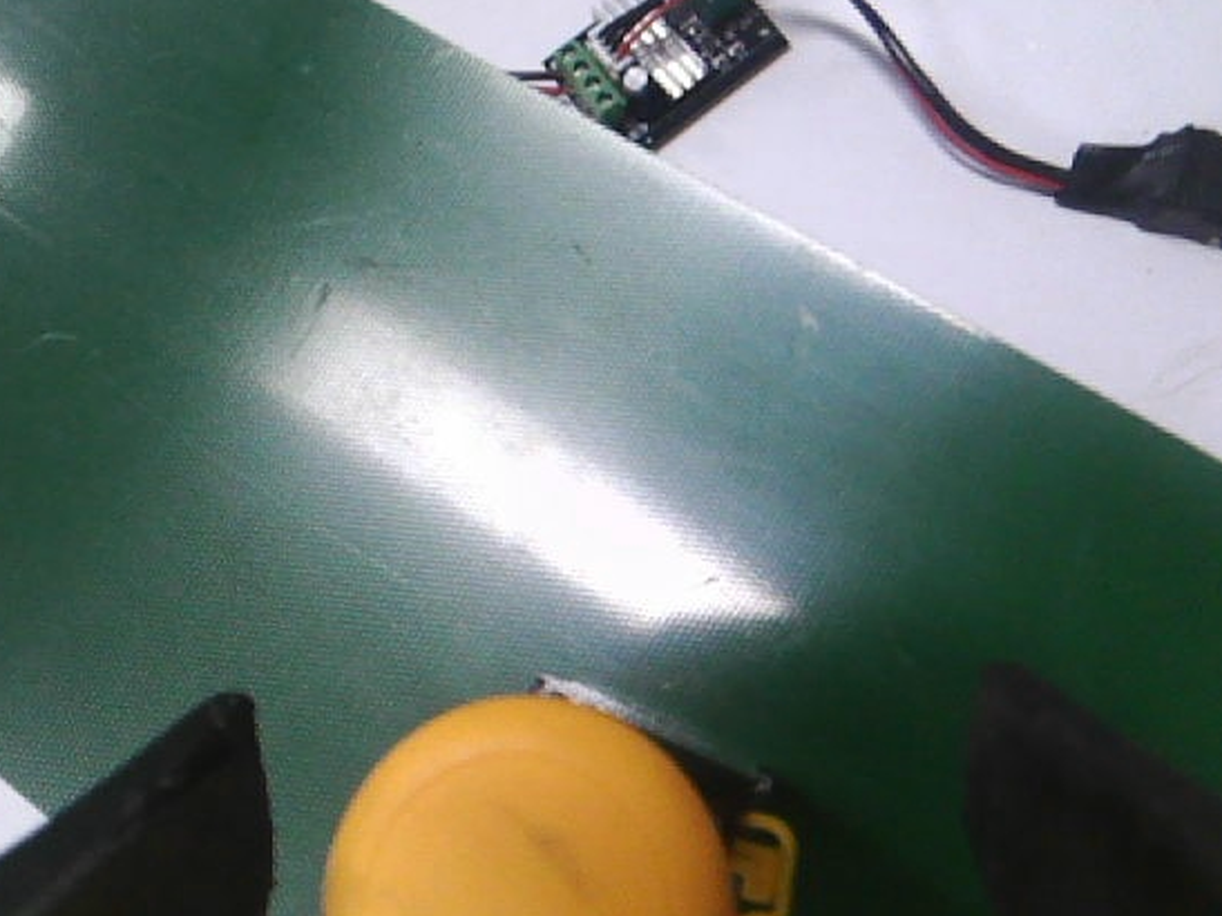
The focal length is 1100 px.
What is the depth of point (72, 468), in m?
0.19
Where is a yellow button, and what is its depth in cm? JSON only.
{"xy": [530, 876], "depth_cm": 9.9}
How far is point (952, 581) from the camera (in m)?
0.17
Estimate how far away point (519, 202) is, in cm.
18.8
